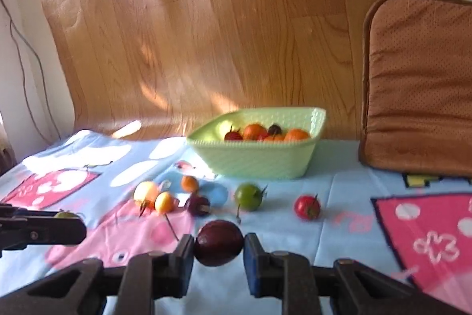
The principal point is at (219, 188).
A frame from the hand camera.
- Give the 3D coordinates of the dark cherry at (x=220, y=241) relative to the camera origin, in centimetres, with the axis convention x right, y down, z forward.
= [0.2, 3.3, 13.7]
